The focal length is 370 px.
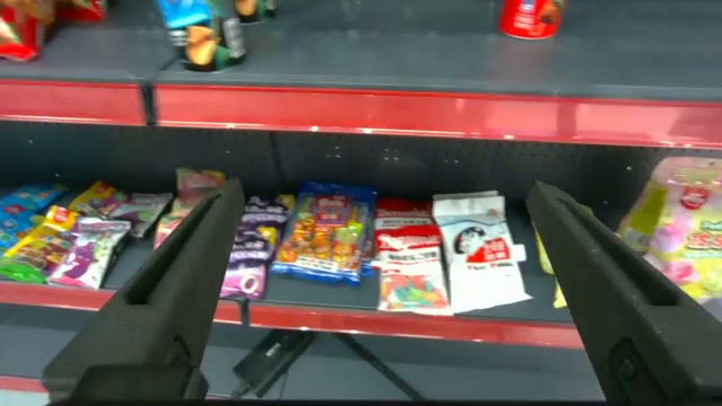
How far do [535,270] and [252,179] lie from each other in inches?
24.15

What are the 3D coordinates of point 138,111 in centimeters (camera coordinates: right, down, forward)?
(-21.9, -9.9, 36.2)

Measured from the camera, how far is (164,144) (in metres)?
0.791

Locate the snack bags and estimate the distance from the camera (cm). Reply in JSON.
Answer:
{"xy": [327, 231], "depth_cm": 71.0}

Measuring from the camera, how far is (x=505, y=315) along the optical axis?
62.6 centimetres

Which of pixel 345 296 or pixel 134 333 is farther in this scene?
pixel 345 296

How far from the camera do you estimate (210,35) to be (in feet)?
1.118

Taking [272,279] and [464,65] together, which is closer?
[464,65]

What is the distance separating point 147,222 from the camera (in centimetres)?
75.8

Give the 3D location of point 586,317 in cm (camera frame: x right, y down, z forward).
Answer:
(6.0, 2.8, 9.7)

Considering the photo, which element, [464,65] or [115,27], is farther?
[115,27]

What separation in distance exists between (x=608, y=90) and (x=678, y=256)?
17.51 inches

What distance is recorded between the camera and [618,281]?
85 mm

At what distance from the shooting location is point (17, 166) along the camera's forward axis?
34.15 inches

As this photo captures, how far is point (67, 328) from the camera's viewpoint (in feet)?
3.345

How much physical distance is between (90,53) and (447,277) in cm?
60.3

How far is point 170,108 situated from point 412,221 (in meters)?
0.483

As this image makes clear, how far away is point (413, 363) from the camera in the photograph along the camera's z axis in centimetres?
95.5
